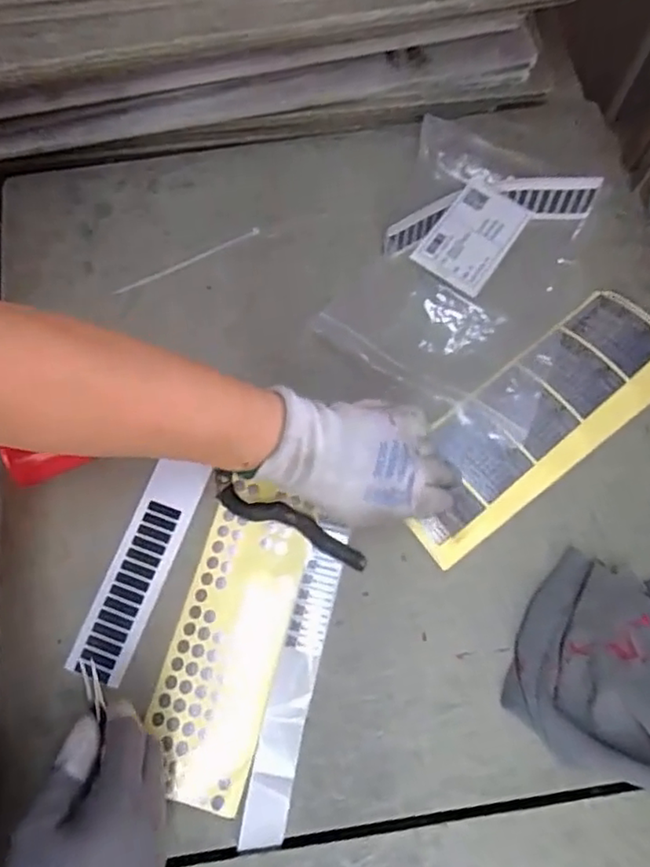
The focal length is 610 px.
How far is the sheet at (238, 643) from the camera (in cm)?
46.5
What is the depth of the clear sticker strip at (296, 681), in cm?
45.6
